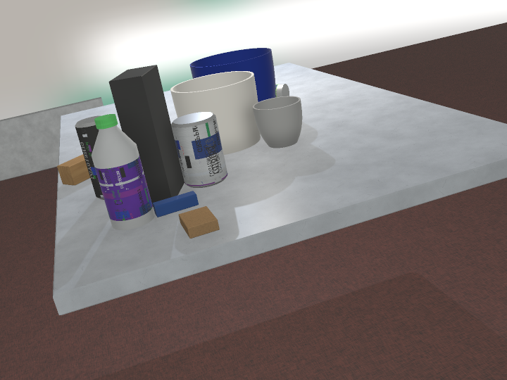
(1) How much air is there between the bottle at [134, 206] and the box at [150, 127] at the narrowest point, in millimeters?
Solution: 10mm
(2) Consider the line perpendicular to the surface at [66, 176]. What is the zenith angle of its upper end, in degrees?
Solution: 90 deg
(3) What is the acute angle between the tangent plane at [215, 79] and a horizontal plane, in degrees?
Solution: 90 deg
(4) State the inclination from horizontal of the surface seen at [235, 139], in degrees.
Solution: 83 deg
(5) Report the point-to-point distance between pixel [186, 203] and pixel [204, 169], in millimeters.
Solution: 83mm
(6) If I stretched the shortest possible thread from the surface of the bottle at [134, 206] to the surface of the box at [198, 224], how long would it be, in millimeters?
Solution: 57mm
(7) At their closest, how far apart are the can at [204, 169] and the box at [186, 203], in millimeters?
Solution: 52mm
